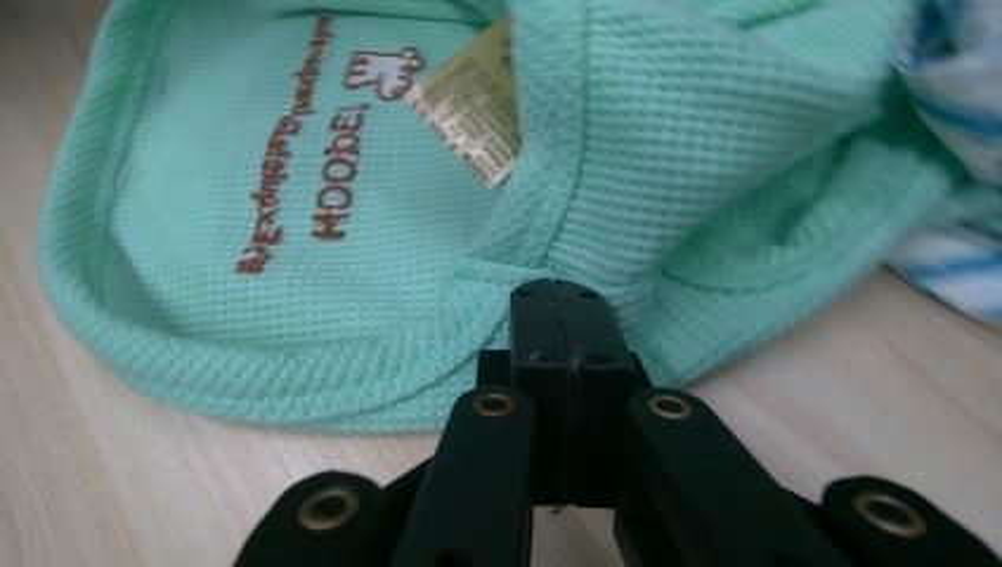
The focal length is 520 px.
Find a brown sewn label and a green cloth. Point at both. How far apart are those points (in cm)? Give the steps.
Brown sewn label: at (469, 119), depth: about 9.8 cm
Green cloth: at (731, 168), depth: about 7.8 cm
Difference in the image plane: about 4.4 cm
Depth difference = 9.8 - 7.8 = 2.0 cm
Distance = sqrt(difference in the image plane^2 + depth difference^2) = sqrt(4.4^2 + 2.0^2) = 4.8 cm
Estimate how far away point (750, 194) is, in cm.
9.8
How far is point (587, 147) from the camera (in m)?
0.082
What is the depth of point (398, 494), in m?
0.061
